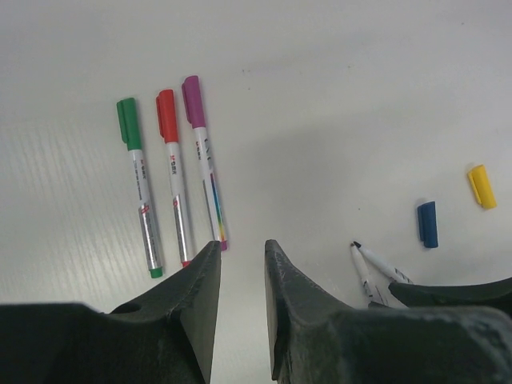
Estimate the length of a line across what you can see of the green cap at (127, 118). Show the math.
Actual span ≈ 3.9 cm
Opposite edges: (125, 99), (132, 149)
Apparent span = √((132 − 125)² + (149 − 99)²) = 50 px
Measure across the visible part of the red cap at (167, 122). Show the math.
Actual span ≈ 4.0 cm
Opposite edges: (164, 90), (169, 141)
Apparent span = √((169 − 164)² + (141 − 90)²) = 51 px
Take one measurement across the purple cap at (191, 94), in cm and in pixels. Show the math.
Actual span ≈ 4.0 cm
Opposite edges: (189, 77), (196, 127)
Apparent span = √((196 − 189)² + (127 − 77)²) = 50 px
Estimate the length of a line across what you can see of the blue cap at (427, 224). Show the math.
Actual span ≈ 4.0 cm
Opposite edges: (426, 203), (429, 247)
Apparent span = √((429 − 426)² + (247 − 203)²) = 44 px
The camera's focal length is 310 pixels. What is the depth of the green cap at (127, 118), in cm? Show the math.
Distance from the camera = focal length × actual span / apparent span = 310 × 3.9 / 50 = 24.2 cm
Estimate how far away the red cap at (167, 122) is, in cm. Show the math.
Distance from the camera = focal length × actual span / apparent span = 310 × 4.0 / 51 = 24.3 cm
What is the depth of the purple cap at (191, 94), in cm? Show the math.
Distance from the camera = focal length × actual span / apparent span = 310 × 4.0 / 50 = 24.8 cm
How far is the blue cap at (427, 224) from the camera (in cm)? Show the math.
Distance from the camera = focal length × actual span / apparent span = 310 × 4.0 / 44 = 28.2 cm
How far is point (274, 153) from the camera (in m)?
0.264
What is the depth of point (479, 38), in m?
0.305
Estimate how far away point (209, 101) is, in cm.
25.7
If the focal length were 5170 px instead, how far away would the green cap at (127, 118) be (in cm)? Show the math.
Distance from the camera = focal length × actual span / apparent span = 5170 × 3.9 / 50 = 403.3 cm
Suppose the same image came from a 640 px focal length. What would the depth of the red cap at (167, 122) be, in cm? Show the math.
Distance from the camera = focal length × actual span / apparent span = 640 × 4.0 / 51 = 50.2 cm
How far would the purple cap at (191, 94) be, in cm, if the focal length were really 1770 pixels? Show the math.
Distance from the camera = focal length × actual span / apparent span = 1770 × 4.0 / 50 = 141.6 cm
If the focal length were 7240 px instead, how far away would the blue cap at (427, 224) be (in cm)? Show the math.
Distance from the camera = focal length × actual span / apparent span = 7240 × 4.0 / 44 = 658.2 cm
